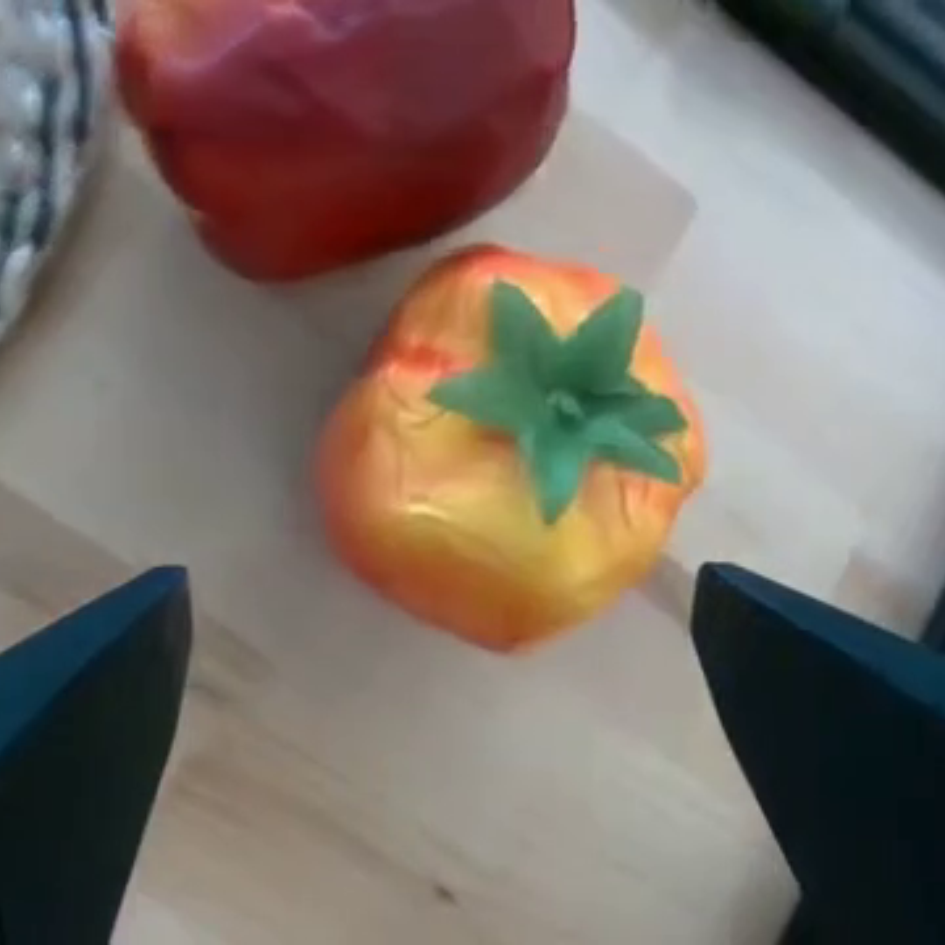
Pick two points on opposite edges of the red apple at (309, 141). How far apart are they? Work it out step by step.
True size ≈ 7.8 cm
Edges: (145, 141), (552, 141)
Size in pixels = 552 − 145 = 407 px
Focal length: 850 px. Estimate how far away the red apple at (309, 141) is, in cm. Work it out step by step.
Depth = focal length × true size ÷ size in pixels = 850 × 7.8 ÷ 407 = 16.3 cm
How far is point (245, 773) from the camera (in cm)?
19.3
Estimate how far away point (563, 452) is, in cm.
14.6
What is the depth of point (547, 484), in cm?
14.4
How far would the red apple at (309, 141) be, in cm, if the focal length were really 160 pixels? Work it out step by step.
Depth = focal length × true size ÷ size in pixels = 160 × 7.8 ÷ 407 = 3.1 cm
